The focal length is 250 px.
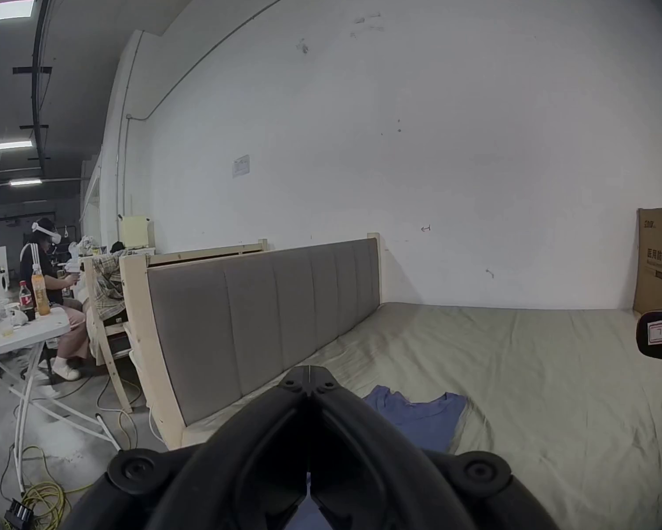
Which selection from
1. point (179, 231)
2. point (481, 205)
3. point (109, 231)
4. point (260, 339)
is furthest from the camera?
point (109, 231)

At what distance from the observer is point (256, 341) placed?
23.13 inches

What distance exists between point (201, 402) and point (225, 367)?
9.9 cm

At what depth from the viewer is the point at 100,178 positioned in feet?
8.549

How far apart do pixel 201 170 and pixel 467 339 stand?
253.2 cm

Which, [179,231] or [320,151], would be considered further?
[179,231]

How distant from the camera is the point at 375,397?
52.2 centimetres

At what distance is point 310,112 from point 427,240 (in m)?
1.101

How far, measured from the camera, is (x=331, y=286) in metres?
0.882

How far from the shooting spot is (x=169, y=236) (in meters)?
2.635

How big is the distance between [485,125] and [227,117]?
2.027 m

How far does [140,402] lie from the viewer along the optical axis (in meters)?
0.981

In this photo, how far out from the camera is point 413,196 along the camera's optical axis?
4.033ft

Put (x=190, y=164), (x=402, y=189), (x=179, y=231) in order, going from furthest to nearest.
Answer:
1. (x=179, y=231)
2. (x=190, y=164)
3. (x=402, y=189)

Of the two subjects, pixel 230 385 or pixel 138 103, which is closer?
pixel 230 385

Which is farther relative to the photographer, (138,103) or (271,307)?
(138,103)

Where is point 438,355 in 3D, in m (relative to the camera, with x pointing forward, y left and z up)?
(0.697, -0.334, -0.277)

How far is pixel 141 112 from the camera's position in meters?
2.794

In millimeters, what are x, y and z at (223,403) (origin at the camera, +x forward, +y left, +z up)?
(491, 245, -328)

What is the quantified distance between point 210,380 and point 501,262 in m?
1.261

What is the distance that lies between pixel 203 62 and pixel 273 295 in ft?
10.099

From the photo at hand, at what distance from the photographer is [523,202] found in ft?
3.096

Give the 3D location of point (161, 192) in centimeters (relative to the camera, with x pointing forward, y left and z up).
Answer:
(264.2, 216.5, 93.9)
